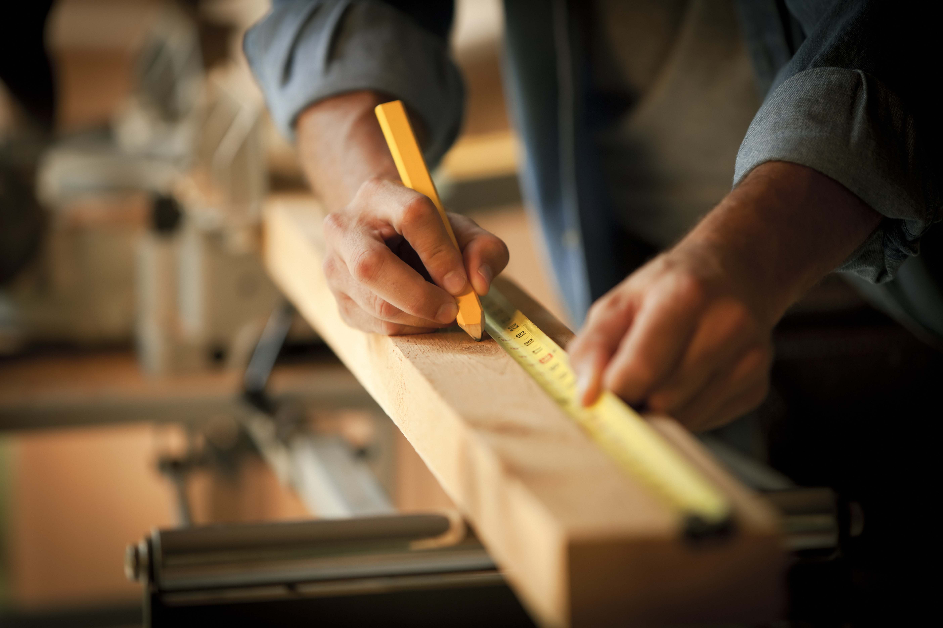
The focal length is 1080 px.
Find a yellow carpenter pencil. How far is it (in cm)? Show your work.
Location: (426, 187)
Edges: (387, 103), (479, 338)
Size in the image = √((479 − 387)² + (338 − 103)²) = 252 px
Actual size ≈ 15.5 cm
Distance from the camera = focal length × actual size / size in the image = 1080 × 15.5 / 252 = 66.4 cm
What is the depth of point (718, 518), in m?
0.424
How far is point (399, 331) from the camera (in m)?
0.642
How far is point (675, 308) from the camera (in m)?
0.484
